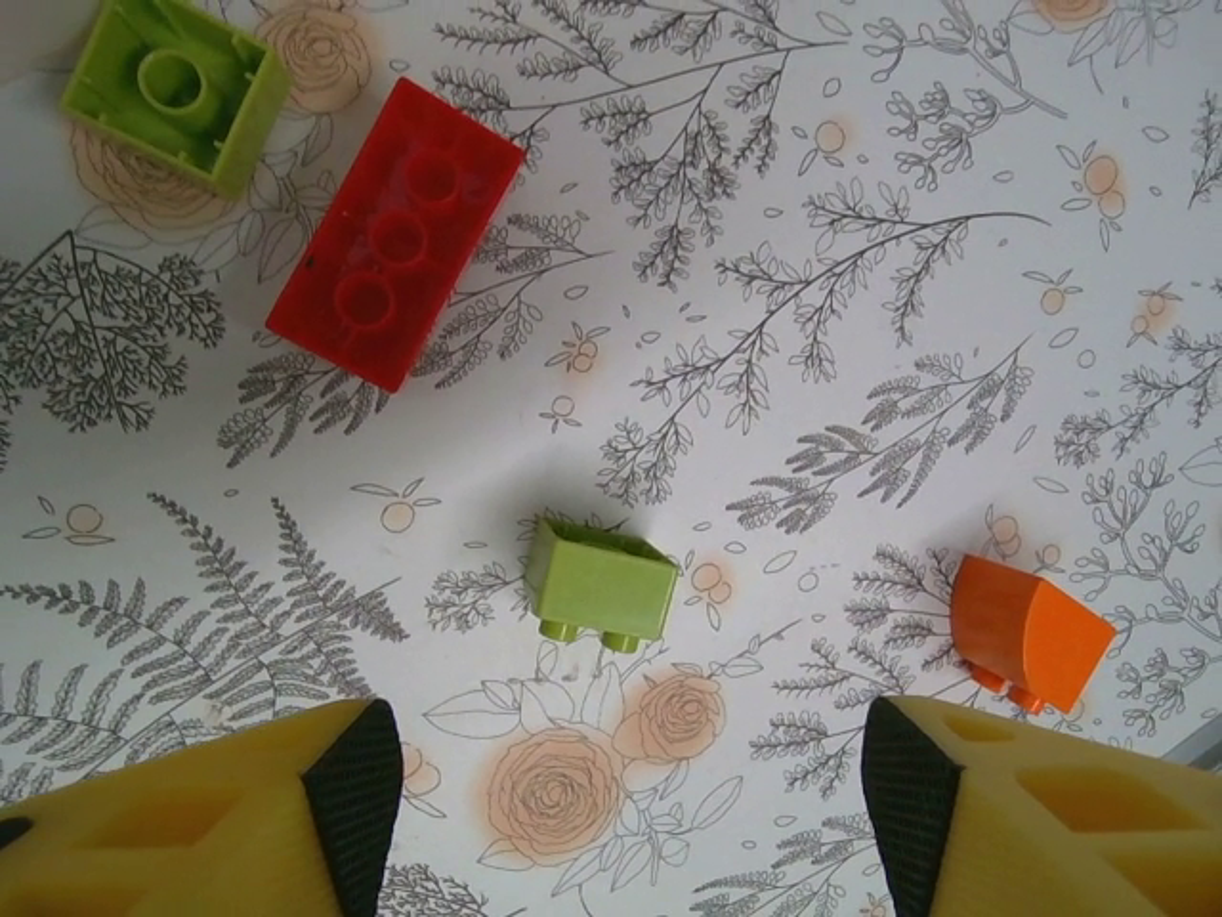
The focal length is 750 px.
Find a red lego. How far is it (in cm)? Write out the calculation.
Position in the image: (426, 182)
Edge pixels: (329, 360), (463, 116)
Apparent span = sqrt((463 - 329)**2 + (360 - 116)**2) = 278 px
Physical span ~ 6.3 cm
Distance = focal length * physical span / apparent span = 750 * 6.3 / 278 = 17.0 cm
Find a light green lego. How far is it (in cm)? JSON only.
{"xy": [172, 81], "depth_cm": 15.9}
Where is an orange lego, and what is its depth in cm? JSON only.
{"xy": [1020, 631], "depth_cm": 20.5}
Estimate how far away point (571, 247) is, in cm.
19.8
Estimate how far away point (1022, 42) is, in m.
0.222
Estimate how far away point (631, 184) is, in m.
0.200
